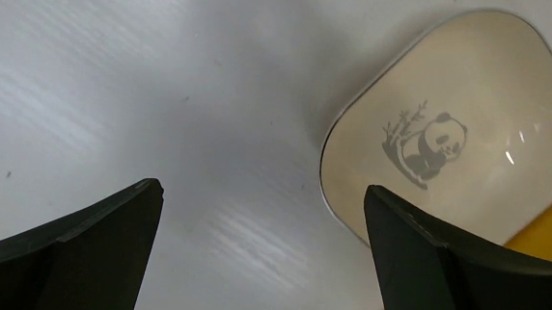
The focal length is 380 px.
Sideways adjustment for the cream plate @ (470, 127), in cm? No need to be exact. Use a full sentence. In the left-right direction, the cream plate @ (470, 127) is displaced from the claw by 13 centimetres to the right.
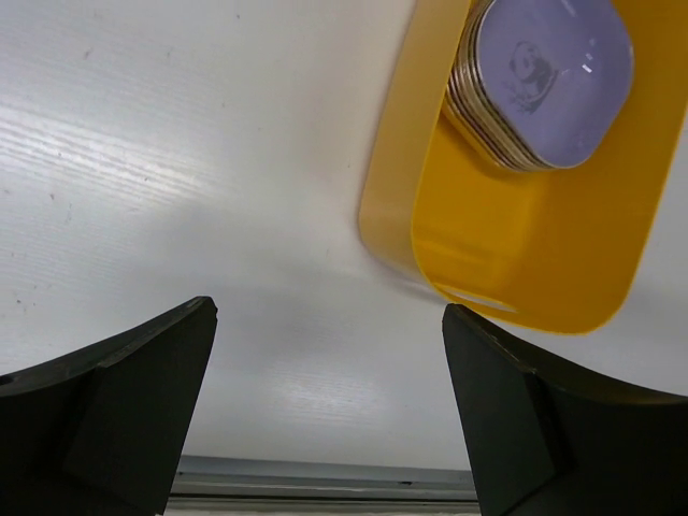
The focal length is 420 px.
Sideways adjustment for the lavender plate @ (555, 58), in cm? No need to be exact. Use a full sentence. In the left-right direction, the lavender plate is displaced from the claw by 19 centimetres to the right.
